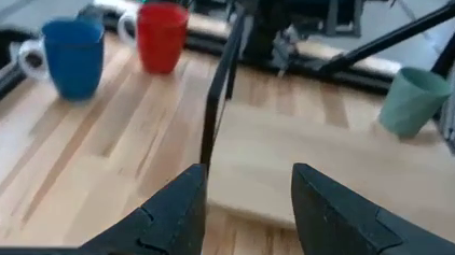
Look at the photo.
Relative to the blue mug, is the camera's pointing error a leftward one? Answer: No.
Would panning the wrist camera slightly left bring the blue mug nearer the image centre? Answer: Yes.
